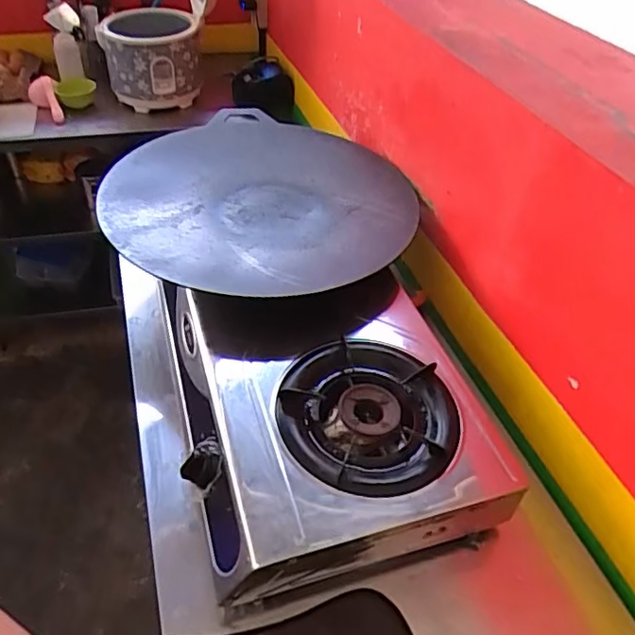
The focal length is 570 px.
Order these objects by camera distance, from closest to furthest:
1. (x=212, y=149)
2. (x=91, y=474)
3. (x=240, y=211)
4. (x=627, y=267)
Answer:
(x=627, y=267) → (x=240, y=211) → (x=212, y=149) → (x=91, y=474)

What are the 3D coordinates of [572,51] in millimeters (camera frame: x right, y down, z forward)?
(375, -393, 830)

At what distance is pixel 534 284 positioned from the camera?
797mm

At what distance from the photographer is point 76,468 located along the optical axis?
1.746m

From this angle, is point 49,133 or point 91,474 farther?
point 91,474

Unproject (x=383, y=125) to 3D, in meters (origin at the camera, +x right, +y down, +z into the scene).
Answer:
(0.134, -0.395, 1.143)

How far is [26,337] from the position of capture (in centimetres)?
202.4

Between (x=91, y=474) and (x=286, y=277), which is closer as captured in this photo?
(x=286, y=277)

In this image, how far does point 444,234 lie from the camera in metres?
0.975

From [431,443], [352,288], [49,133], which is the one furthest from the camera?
[49,133]

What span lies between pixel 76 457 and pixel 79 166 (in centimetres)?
94.0

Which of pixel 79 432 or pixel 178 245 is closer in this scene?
pixel 178 245

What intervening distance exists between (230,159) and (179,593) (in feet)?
2.500

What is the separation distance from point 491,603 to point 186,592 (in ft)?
1.218

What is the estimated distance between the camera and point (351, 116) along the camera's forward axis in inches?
49.24

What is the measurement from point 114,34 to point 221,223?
0.817 m

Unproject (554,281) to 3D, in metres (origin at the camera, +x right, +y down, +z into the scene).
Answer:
(0.307, -0.049, 0.758)

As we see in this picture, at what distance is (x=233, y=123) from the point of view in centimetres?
121.9

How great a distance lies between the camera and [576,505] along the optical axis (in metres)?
0.773

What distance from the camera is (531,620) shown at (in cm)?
71.9

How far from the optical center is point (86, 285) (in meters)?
2.022

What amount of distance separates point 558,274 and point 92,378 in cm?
161.5

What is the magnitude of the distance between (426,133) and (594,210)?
42.1 centimetres
